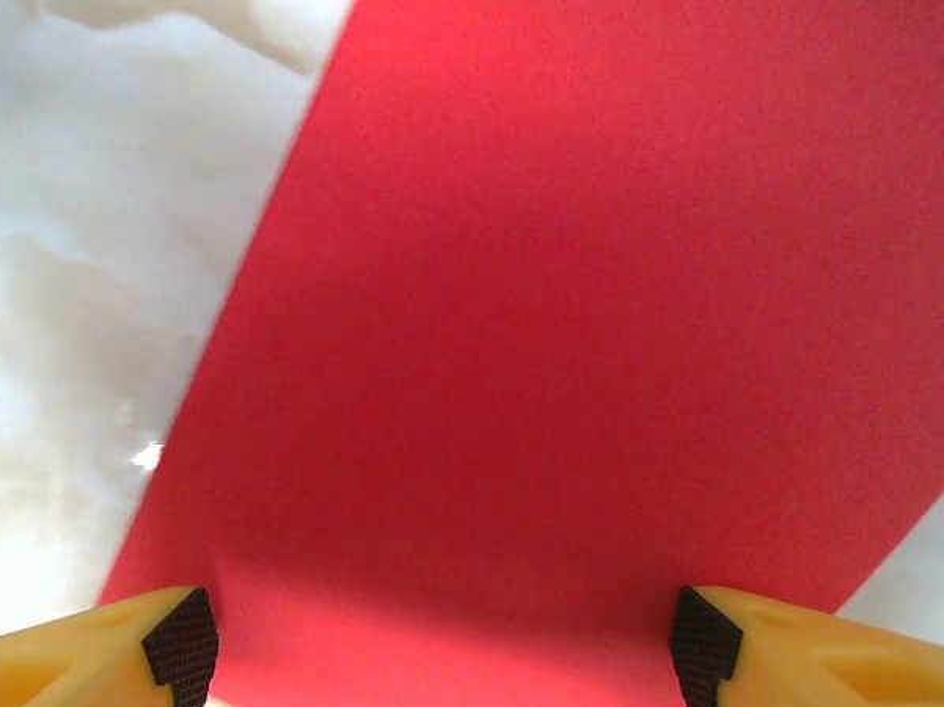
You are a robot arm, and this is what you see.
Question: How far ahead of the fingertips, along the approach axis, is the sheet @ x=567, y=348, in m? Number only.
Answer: 0.009

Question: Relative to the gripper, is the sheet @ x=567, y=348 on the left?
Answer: no

